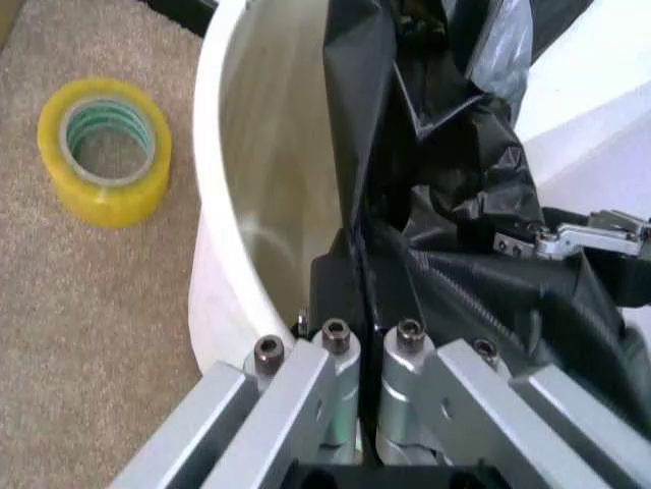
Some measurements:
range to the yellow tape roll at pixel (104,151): 0.399 m
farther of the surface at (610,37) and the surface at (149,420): The surface at (610,37)
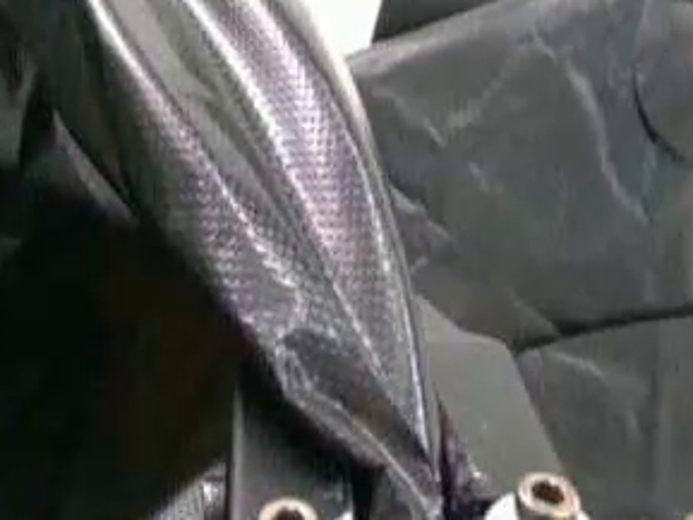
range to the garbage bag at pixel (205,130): 0.110 m
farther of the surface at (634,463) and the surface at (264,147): The surface at (634,463)
